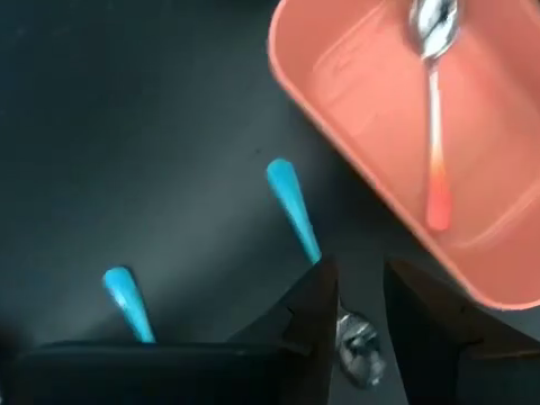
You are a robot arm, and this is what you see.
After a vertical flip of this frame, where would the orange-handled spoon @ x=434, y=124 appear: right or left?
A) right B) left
A)
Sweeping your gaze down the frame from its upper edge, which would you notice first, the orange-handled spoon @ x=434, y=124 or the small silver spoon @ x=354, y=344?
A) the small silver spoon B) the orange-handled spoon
B)
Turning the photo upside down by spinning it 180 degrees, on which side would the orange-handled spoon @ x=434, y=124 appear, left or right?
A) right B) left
B)
